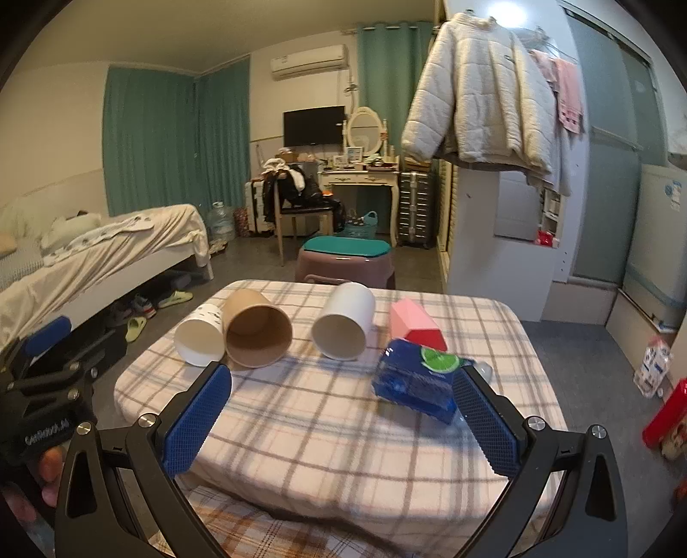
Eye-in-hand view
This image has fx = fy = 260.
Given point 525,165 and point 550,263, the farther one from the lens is point 550,263.
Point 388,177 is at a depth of 7.2 feet.
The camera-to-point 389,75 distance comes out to 6.7 feet.
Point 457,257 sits 4.0 feet from the camera.
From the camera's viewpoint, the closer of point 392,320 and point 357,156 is point 392,320.
